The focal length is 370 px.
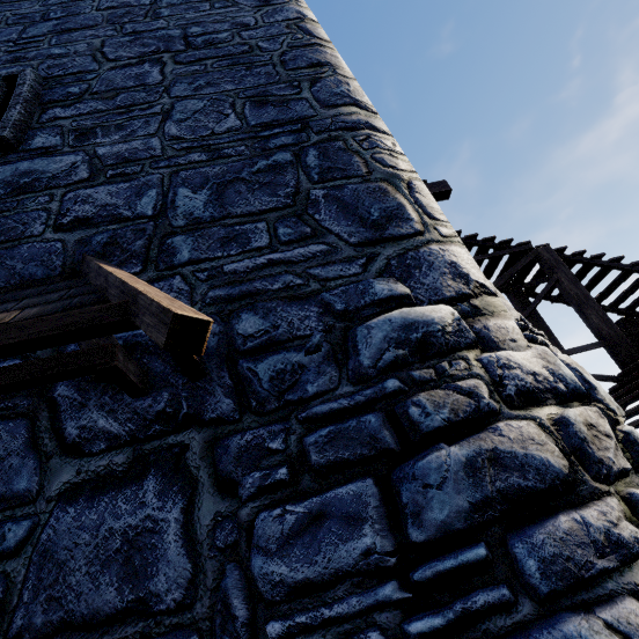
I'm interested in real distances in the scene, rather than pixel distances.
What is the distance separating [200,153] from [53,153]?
1.49 m

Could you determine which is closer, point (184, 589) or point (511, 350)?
point (184, 589)

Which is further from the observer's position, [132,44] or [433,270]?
[132,44]

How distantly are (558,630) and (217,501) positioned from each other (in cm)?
147

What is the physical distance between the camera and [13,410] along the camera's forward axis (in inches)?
83.1

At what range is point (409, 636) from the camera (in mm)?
1414

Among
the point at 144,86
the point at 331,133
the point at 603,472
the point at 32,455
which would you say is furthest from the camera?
the point at 144,86

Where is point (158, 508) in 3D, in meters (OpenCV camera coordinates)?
(-0.81, 0.95, 1.82)

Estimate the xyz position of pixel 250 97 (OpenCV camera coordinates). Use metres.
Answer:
(-0.75, -2.40, 3.99)

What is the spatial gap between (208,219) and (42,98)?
10.1 ft

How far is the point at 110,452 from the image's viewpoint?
1.98 m

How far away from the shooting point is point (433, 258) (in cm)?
268

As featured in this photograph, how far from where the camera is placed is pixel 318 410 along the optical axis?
199 centimetres

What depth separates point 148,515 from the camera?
1808mm

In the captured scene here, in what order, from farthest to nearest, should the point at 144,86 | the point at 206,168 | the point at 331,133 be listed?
the point at 144,86 > the point at 331,133 > the point at 206,168

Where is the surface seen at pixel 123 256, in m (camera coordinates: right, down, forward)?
(-1.50, -0.48, 2.76)

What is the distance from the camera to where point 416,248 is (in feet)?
9.00

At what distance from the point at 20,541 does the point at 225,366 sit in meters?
1.29

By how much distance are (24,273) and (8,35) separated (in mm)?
5034

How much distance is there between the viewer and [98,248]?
2817 millimetres

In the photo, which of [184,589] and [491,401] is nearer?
[184,589]

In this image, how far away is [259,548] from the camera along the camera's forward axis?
64.9 inches

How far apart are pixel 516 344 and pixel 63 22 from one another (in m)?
7.42
